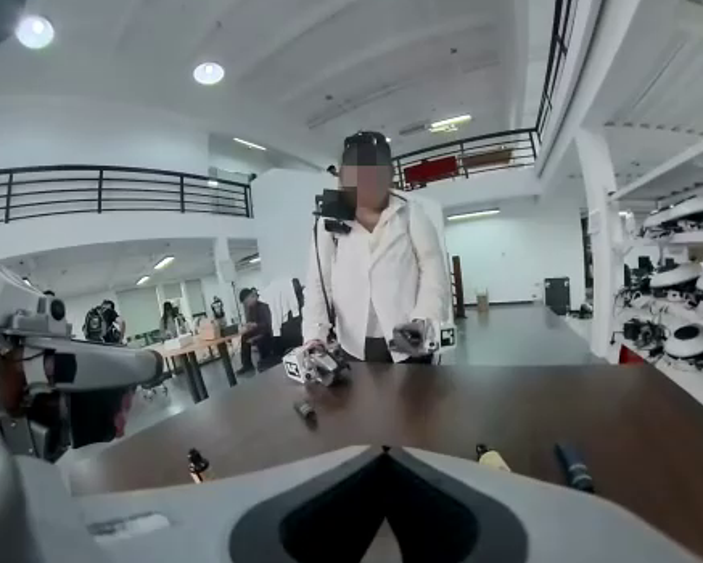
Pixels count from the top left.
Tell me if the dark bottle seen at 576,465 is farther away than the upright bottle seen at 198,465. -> No
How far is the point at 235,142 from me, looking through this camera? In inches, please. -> 227.2 inches
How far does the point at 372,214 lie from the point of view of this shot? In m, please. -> 0.818 metres
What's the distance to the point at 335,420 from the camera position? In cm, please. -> 43.4 centimetres
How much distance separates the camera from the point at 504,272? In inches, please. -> 187.9 inches
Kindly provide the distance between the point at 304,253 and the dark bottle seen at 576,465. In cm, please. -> 452.7 centimetres
